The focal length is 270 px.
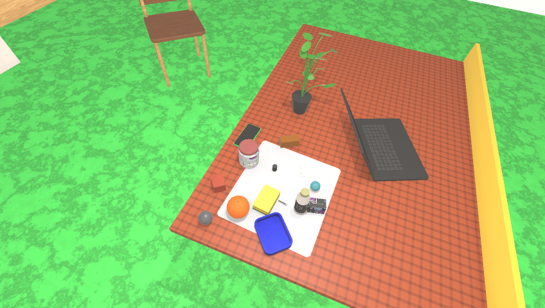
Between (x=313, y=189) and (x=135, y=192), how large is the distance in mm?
1320

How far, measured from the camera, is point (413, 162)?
1.178 meters

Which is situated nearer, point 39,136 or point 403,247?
point 403,247

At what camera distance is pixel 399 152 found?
1.209 metres

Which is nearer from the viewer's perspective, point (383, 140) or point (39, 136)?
point (383, 140)

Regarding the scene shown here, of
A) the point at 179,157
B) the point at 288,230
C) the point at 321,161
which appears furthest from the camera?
the point at 179,157

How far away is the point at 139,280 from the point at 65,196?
795 millimetres

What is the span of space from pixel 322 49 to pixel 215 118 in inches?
40.78

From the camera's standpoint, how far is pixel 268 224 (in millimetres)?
981

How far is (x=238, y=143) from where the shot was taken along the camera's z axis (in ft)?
3.928

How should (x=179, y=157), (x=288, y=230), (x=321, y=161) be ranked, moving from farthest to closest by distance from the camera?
(x=179, y=157), (x=321, y=161), (x=288, y=230)

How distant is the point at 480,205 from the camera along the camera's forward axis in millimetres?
1060

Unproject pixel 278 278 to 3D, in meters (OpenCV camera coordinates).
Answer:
(0.034, 0.706, 1.530)

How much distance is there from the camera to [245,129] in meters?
1.250

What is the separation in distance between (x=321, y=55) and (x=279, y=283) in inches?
47.87

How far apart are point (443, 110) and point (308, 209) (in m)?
0.965

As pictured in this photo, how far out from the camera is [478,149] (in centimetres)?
120.6

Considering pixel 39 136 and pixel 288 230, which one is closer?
pixel 288 230

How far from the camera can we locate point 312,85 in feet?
4.867

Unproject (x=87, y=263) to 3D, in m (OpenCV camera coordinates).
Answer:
(-1.045, 0.618, 1.527)

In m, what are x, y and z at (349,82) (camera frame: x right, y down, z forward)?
(0.434, -0.402, 1.518)

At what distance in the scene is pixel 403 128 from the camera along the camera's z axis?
4.279ft

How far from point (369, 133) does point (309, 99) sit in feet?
1.058
